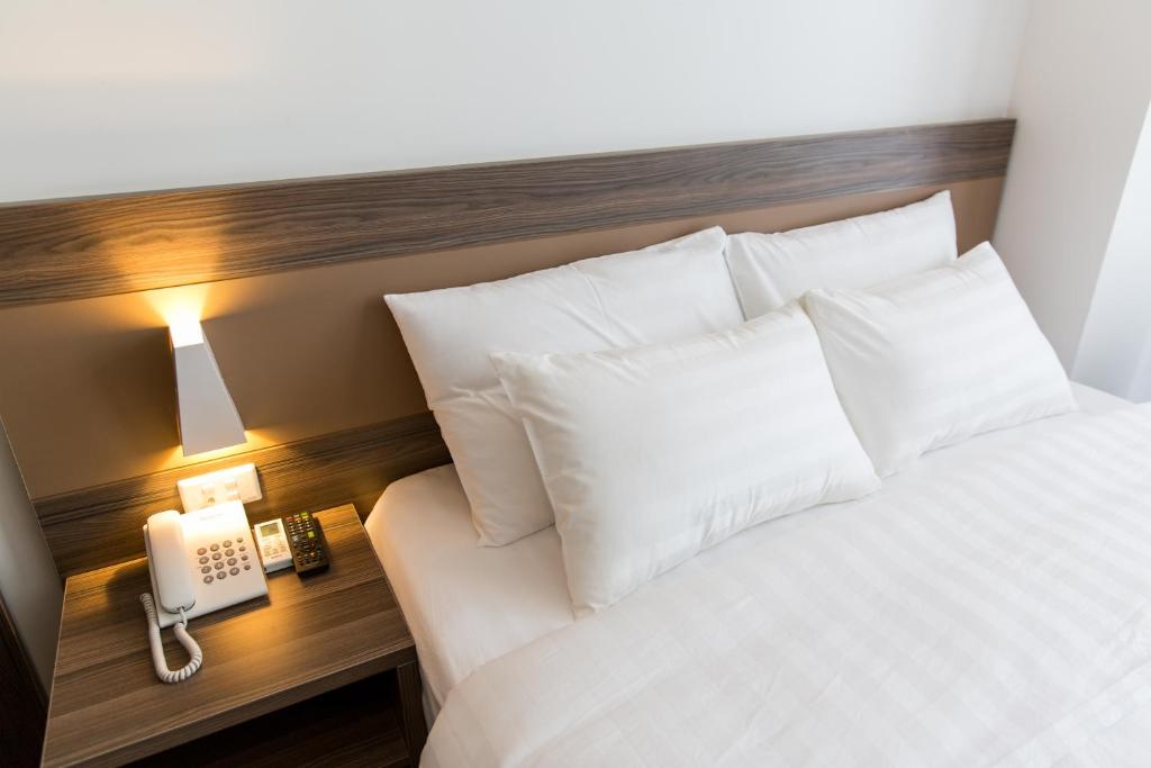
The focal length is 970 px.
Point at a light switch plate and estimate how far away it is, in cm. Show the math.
Pixel: (220, 487)
Edge pixels: (180, 495), (259, 480)
Apparent span = sqrt((259 - 180)^2 + (495 - 480)^2) = 80 px
Actual span ≈ 14.2 cm
Distance from the camera = focal length * actual span / apparent span = 970 * 14.2 / 80 = 172.2 cm
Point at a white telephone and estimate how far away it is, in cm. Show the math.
Pixel: (196, 575)
Edge pixels: (159, 676), (224, 503)
Apparent span = sqrt((224 - 159)^2 + (676 - 503)^2) = 185 px
Actual span ≈ 30.3 cm
Distance from the camera = focal length * actual span / apparent span = 970 * 30.3 / 185 = 158.9 cm
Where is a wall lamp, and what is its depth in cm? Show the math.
Pixel: (201, 392)
Edge pixels: (182, 319), (217, 449)
Apparent span = sqrt((217 - 182)^2 + (449 - 319)^2) = 135 px
Actual span ≈ 21.2 cm
Distance from the camera = focal length * actual span / apparent span = 970 * 21.2 / 135 = 152.3 cm
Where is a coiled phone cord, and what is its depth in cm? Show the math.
Pixel: (159, 644)
Edge pixels: (144, 593), (187, 678)
Apparent span = sqrt((187 - 144)^2 + (678 - 593)^2) = 95 px
Actual span ≈ 14.6 cm
Distance from the camera = focal length * actual span / apparent span = 970 * 14.6 / 95 = 149.1 cm
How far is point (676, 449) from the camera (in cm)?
156.9
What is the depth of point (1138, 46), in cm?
221.6
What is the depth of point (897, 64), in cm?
229.3
